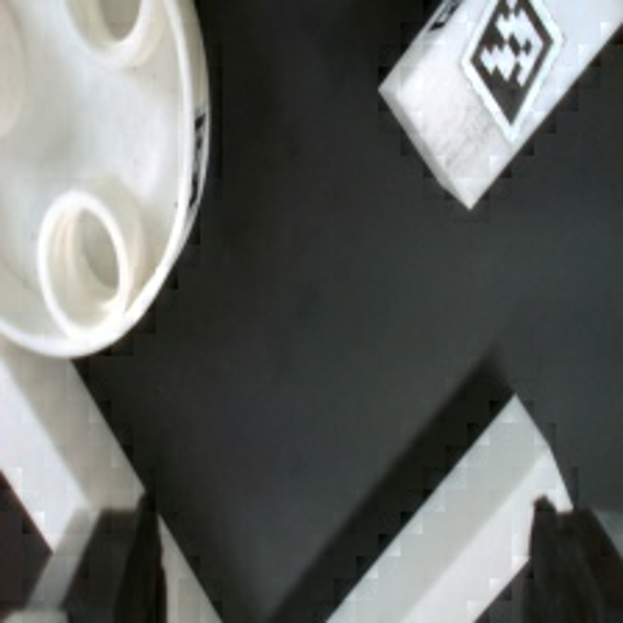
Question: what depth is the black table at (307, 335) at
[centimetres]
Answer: Roughly 19.7 centimetres.

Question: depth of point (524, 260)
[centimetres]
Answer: Approximately 19.5 centimetres.

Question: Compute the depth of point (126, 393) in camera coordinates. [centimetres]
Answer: About 19.8 centimetres from the camera.

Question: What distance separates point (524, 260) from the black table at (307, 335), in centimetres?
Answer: Looks like 9.8 centimetres.

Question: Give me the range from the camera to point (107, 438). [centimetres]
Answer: The camera is 19.7 centimetres from point (107, 438).

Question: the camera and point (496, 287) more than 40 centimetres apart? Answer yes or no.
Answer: no

